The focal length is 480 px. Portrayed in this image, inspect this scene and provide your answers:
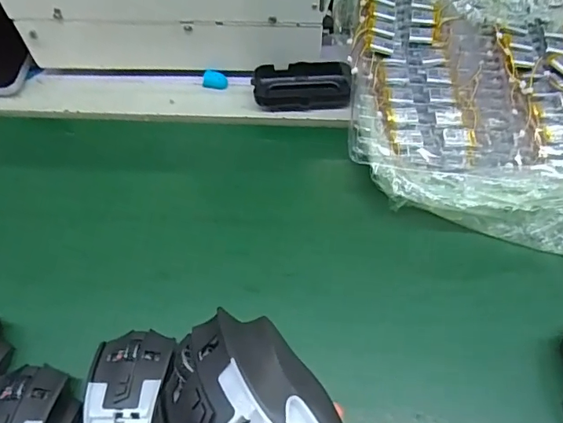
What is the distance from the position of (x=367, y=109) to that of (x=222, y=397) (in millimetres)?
336

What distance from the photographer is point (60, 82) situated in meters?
0.555

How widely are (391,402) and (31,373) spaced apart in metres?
0.280

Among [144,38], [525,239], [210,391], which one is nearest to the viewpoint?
[210,391]

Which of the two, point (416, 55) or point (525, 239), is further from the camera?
point (416, 55)

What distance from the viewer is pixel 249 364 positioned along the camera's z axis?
0.219 m

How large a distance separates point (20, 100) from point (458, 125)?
469mm

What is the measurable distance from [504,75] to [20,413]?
527mm

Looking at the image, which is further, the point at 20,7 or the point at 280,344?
the point at 20,7

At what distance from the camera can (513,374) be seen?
15.48 inches

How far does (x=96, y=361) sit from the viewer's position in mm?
375

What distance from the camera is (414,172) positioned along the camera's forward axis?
446 millimetres

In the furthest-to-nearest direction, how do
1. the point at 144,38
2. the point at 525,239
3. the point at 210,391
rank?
1. the point at 144,38
2. the point at 525,239
3. the point at 210,391

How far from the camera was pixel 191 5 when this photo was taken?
0.479 metres

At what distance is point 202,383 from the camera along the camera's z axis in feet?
0.745

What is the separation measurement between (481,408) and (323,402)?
0.226 metres

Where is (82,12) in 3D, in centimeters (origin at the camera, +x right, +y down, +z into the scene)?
(-19.9, -19.9, 49.1)

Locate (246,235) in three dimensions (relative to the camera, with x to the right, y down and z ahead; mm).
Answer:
(-33, 23, 466)

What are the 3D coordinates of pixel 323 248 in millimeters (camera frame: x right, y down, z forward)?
(40, 36, 464)

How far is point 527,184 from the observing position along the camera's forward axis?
420mm

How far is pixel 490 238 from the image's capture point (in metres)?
0.454

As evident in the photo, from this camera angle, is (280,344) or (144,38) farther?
(144,38)

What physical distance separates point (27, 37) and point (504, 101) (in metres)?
0.496
